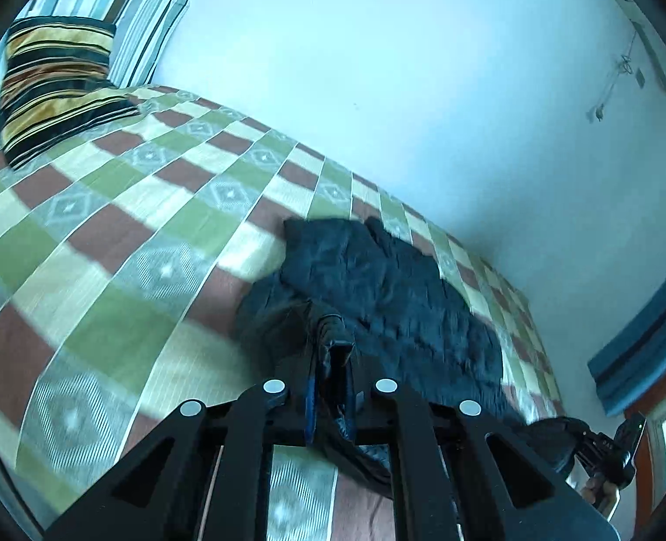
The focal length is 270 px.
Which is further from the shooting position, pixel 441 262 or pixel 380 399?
pixel 441 262

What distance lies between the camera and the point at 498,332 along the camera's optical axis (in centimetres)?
60.1

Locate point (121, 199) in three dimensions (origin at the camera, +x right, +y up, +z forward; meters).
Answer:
(-0.326, 0.110, 0.312)

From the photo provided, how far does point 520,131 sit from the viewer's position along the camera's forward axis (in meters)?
0.643

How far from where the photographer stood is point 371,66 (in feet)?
1.936

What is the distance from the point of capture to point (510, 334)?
645mm

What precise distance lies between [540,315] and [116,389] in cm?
119.4

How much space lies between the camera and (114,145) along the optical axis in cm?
37.4

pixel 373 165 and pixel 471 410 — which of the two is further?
pixel 373 165

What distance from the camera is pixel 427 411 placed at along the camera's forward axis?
0.067 meters

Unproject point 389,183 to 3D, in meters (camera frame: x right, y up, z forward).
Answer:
(0.186, 0.287, 0.849)

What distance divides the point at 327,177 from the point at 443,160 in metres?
0.387

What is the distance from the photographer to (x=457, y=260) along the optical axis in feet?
2.543

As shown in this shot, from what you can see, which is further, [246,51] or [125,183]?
[246,51]

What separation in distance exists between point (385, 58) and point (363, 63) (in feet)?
0.210

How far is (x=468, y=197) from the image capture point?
0.844m

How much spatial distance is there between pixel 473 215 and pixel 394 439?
1.000 m
